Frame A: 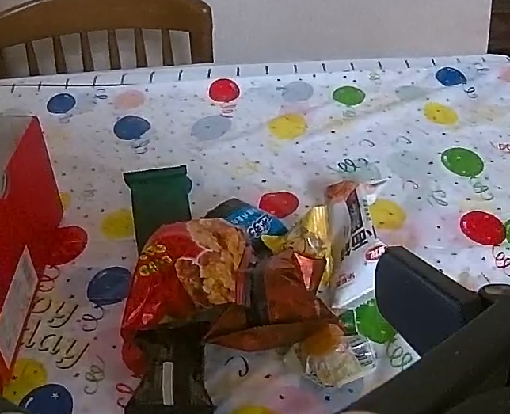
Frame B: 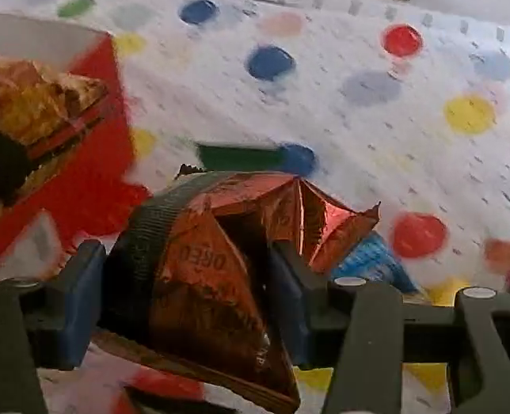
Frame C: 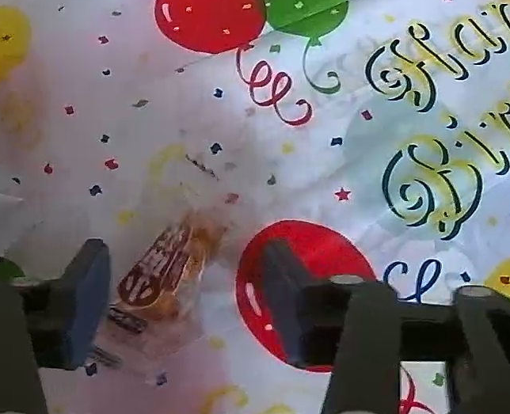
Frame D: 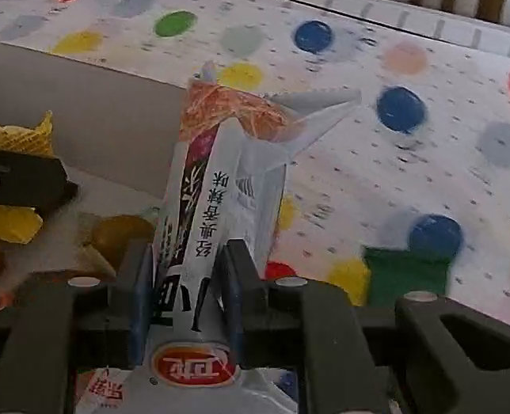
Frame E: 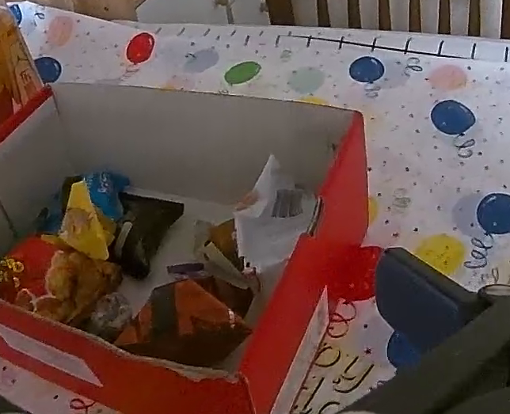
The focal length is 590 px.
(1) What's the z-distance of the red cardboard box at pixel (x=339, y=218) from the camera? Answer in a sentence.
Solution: From where the picture was taken, the red cardboard box at pixel (x=339, y=218) is about 14.2 inches away.
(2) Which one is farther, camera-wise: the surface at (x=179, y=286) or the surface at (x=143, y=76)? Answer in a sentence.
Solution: Between the surface at (x=143, y=76) and the surface at (x=179, y=286), the one that lies farther from the camera is the surface at (x=143, y=76).
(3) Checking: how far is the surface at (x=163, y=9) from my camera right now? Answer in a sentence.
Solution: The distance from the camera to the surface at (x=163, y=9) is 34.5 inches.
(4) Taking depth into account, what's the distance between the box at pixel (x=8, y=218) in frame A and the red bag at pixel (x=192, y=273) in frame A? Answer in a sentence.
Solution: The red bag at pixel (x=192, y=273) in frame A lies at a distance from the box at pixel (x=8, y=218) in frame A of about 5.8 inches.
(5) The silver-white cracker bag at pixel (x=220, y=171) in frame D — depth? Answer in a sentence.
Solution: The estimated depth of the silver-white cracker bag at pixel (x=220, y=171) in frame D from the camera is 5.1 inches.
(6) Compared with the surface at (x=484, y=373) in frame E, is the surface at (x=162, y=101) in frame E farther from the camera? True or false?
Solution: true
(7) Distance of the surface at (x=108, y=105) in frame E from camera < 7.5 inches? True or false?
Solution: false
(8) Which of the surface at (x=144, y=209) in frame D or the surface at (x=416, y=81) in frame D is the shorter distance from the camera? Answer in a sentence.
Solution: Between the surface at (x=144, y=209) in frame D and the surface at (x=416, y=81) in frame D, the lens is nearest to the surface at (x=144, y=209) in frame D.
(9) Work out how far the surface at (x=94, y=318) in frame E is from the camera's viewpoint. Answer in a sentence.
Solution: The surface at (x=94, y=318) in frame E lies at roughly 15.5 inches from the camera.
